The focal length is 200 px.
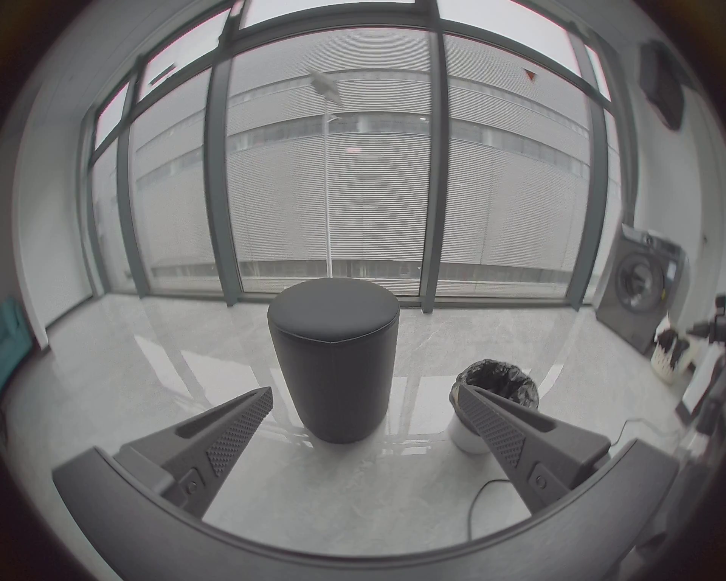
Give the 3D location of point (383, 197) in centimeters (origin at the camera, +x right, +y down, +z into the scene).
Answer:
(12.2, -56.7, 110.7)

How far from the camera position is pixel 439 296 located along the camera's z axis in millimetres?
1332

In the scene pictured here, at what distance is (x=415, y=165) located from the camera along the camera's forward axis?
1.017m

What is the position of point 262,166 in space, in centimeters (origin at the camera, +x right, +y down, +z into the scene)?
(-65.4, -81.1, 105.3)

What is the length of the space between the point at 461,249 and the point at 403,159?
673 millimetres

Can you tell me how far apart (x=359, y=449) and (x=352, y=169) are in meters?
1.330

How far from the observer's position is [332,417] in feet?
1.488

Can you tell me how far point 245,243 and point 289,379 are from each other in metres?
1.211

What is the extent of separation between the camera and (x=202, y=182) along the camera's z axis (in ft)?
3.488

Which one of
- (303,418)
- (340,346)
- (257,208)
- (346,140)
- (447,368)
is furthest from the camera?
(257,208)

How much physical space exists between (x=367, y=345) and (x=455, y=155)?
121.7cm

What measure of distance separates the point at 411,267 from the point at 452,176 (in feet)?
2.070

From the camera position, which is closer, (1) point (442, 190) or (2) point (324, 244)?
(1) point (442, 190)

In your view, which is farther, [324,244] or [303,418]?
[324,244]

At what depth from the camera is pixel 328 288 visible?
0.518 metres

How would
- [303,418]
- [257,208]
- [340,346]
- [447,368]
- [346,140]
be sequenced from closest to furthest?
[340,346]
[303,418]
[447,368]
[346,140]
[257,208]

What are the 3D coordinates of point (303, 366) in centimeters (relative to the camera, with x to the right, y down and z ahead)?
(-12.5, 15.7, 38.7)

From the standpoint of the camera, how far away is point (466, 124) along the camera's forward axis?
86.3 centimetres

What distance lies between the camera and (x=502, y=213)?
1.076m

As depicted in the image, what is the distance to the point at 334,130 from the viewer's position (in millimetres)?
951

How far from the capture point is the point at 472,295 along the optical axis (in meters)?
1.335

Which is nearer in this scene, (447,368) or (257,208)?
(447,368)

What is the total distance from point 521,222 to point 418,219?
29.85 inches
